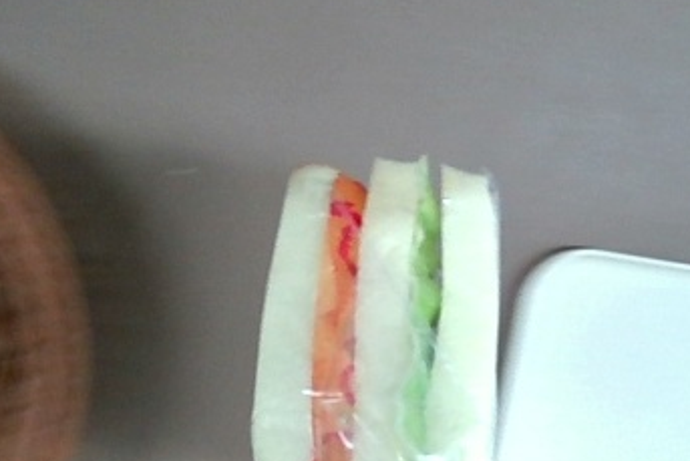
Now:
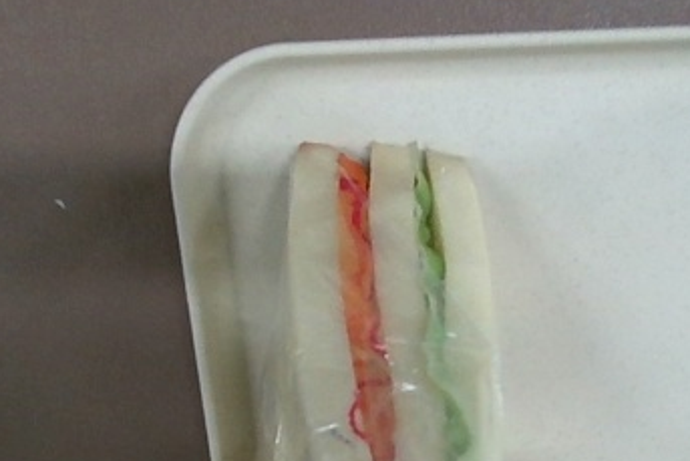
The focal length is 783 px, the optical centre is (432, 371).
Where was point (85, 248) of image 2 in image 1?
hidden
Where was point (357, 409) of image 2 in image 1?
moved
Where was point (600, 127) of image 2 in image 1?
out of view
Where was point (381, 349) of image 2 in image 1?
moved
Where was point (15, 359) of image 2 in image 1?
hidden
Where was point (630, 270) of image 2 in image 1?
out of view
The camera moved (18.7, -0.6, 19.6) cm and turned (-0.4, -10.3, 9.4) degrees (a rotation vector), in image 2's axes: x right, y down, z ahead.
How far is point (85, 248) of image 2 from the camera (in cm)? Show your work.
Same point in image 1: hidden, so can't triangulate
Estimated depth ≈ 22.4 cm
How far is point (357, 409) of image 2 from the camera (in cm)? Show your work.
Same point in image 1: it moved, so can't triangulate
Estimated depth ≈ 16.9 cm
